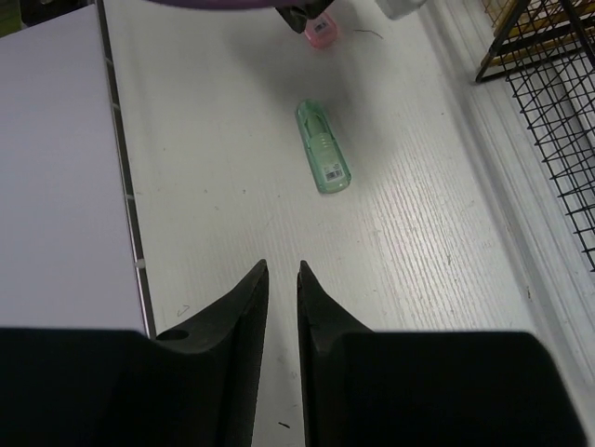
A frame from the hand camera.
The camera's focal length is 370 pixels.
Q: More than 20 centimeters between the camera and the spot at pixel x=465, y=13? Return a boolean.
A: true
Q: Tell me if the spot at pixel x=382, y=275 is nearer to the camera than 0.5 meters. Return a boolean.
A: true
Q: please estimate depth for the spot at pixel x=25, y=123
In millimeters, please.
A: About 365 millimeters.
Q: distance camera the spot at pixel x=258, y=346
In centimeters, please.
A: That's 11 centimeters.
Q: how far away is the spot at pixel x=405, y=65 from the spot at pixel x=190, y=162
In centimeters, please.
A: I get 21 centimeters.
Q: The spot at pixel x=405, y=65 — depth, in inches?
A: 12 inches from the camera.
